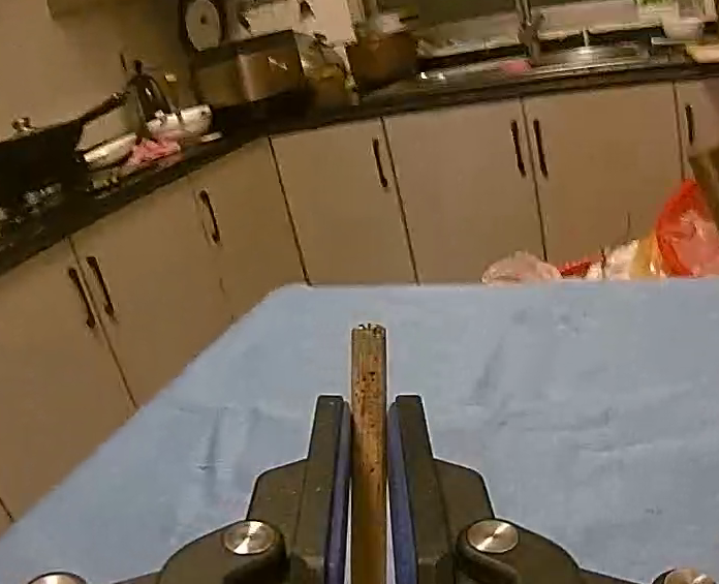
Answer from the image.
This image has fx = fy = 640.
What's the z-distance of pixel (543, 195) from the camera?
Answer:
150 cm
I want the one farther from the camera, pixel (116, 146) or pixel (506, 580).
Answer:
pixel (116, 146)
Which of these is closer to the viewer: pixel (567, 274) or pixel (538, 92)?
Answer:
pixel (567, 274)
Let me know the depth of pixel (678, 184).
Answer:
134 cm
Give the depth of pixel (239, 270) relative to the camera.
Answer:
163 cm
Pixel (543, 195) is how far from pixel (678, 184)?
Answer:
33 cm
